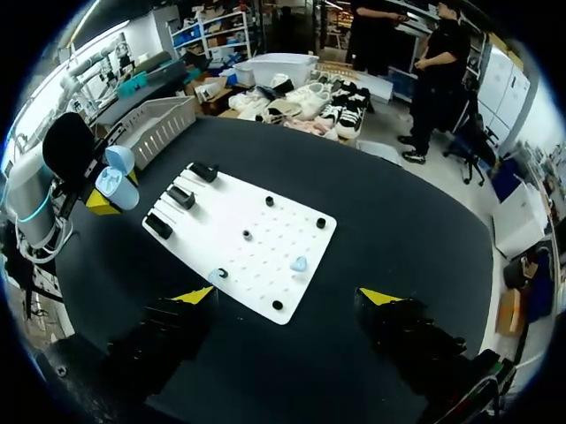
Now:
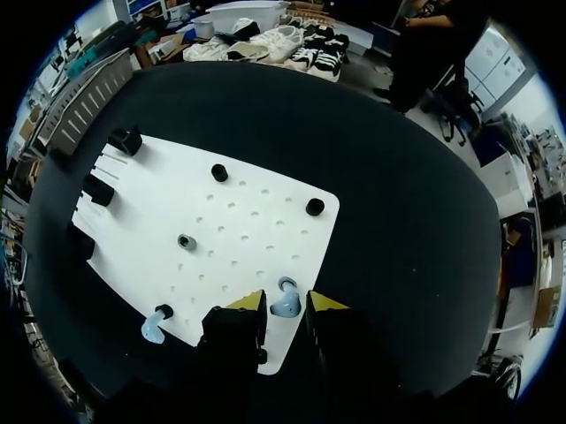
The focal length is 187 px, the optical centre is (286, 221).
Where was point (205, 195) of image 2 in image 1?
[260, 212]
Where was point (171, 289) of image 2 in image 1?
[230, 261]
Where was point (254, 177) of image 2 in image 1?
[288, 205]
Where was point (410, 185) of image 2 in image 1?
[391, 214]
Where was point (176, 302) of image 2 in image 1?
[231, 269]
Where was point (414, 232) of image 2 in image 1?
[391, 245]
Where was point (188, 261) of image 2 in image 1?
[245, 246]
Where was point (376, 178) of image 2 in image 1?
[364, 210]
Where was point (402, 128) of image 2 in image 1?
[392, 175]
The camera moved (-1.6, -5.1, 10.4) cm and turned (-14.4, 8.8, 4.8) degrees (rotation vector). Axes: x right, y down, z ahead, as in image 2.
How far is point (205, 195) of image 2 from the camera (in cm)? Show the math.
Same point in image 1: (260, 212)
Lens distortion: too large to triangulate
Depth by eye ≈ 14.0 cm
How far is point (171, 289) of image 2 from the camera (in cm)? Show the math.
Same point in image 1: (230, 261)
Lens distortion: too large to triangulate
Depth by eye ≈ 12.0 cm
